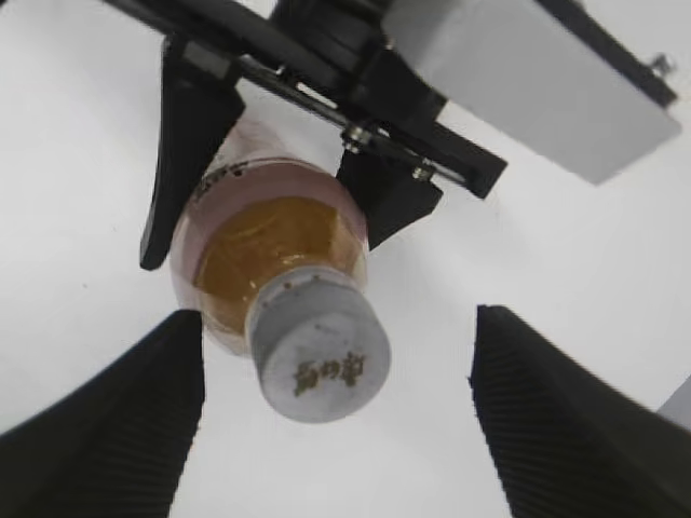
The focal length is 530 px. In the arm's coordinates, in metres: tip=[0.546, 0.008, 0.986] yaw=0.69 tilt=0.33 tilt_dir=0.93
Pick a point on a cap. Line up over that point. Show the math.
Cap: pixel (317, 340)
Where the gripper would land: (343, 350)
Error right in the image ≈ -0.010 m
Error up in the image ≈ 0.010 m
Image right, in the arm's axes = (cos(yaw), sin(yaw)) = (cos(0.69), sin(0.69)) = (0.771, 0.637)
Image up, in the arm's axes = (-sin(yaw), cos(yaw)) = (-0.637, 0.771)
Move = error right · image right + error up · image up = -0.010 · (0.771, 0.637) + 0.010 · (-0.637, 0.771) = (-0.014, 0.001) m
Target = tip + move = (0.546, 0.008) + (-0.014, 0.001) = (0.532, 0.009) m
Distance to move = √((-0.014)² + 0.001²) = 0.014 m
Already lined up (within 0.02 m)? 0.014 < 0.02, so yes
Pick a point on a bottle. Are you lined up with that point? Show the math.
Bottle: pixel (270, 247)
Where the gripper would land: (343, 350)
Error right in the image ≈ -0.011 m
Error up in the image ≈ 0.018 m
Image right, in the arm's axes = (cos(yaw), sin(yaw)) = (cos(0.69), sin(0.69)) = (0.771, 0.637)
Image up, in the arm's axes = (-sin(yaw), cos(yaw)) = (-0.637, 0.771)
Move = error right · image right + error up · image up = -0.011 · (0.771, 0.637) + 0.018 · (-0.637, 0.771) = (-0.020, 0.007) m
Target = tip + move = (0.546, 0.008) + (-0.020, 0.007) = (0.526, 0.015) m
Distance to move = √((-0.020)² + 0.007²) = 0.021 m
Lined up (within 0.02 m)? 0.021 ≥ 0.02, so no
